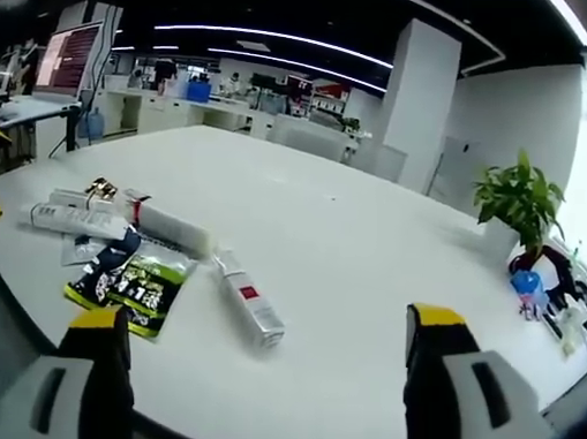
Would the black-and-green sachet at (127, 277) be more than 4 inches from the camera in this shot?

yes

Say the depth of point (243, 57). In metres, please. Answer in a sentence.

The camera sees point (243, 57) at a depth of 4.747 metres.

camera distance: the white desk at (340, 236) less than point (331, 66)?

yes

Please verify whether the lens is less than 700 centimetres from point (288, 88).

yes

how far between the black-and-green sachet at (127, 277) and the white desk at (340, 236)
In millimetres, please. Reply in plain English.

Straight-line distance, the black-and-green sachet at (127, 277) to the white desk at (340, 236): 365 millimetres.

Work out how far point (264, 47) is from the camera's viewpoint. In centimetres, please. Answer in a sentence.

The depth of point (264, 47) is 458.9 centimetres.

